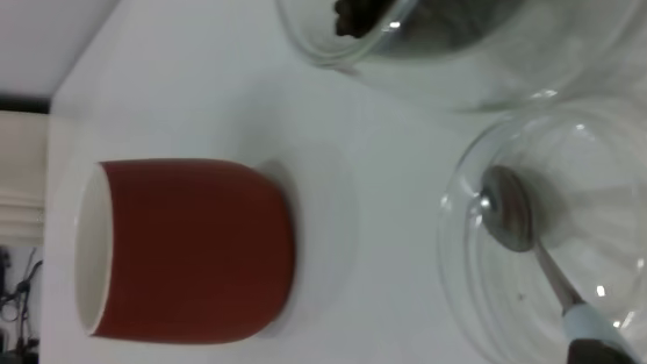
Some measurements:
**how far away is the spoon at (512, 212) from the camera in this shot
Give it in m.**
Depth: 0.215 m.

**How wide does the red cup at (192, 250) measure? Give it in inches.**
My estimate is 4.5 in.

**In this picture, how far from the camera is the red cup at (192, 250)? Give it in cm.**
I'd say 31.4 cm.

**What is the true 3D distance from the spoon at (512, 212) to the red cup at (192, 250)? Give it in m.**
About 0.158 m.

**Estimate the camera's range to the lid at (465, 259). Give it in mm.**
It's 241 mm away.

